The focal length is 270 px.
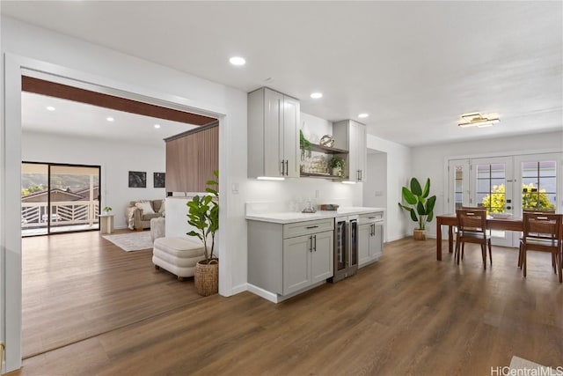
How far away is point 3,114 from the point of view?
193cm

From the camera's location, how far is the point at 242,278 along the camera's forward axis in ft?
11.5

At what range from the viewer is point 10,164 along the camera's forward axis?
1962mm

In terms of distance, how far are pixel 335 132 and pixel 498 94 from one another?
2.37m

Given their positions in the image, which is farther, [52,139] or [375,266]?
[52,139]

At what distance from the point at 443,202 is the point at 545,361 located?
5.71 m

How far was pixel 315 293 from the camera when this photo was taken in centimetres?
343

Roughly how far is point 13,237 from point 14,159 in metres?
0.56

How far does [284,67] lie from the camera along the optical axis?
2.84 metres

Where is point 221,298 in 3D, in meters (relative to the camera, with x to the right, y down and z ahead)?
(-0.71, 1.31, 3.23)

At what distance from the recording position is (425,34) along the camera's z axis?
2.21 meters

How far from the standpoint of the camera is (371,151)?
6496 millimetres

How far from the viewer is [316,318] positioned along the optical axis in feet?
9.06

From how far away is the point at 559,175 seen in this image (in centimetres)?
575

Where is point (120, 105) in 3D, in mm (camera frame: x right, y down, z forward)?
(-2232, -1150, 3797)

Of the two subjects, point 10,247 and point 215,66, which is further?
point 215,66

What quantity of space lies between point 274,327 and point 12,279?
6.83ft

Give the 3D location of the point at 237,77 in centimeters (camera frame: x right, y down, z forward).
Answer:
(-50, -125, 310)

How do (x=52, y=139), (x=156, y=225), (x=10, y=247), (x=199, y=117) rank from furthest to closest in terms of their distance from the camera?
(x=52, y=139), (x=156, y=225), (x=199, y=117), (x=10, y=247)

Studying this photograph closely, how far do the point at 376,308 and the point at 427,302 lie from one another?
68 cm

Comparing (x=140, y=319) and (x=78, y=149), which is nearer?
(x=140, y=319)

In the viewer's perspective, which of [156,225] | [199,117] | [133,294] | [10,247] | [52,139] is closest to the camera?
[10,247]

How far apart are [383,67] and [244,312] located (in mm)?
2938
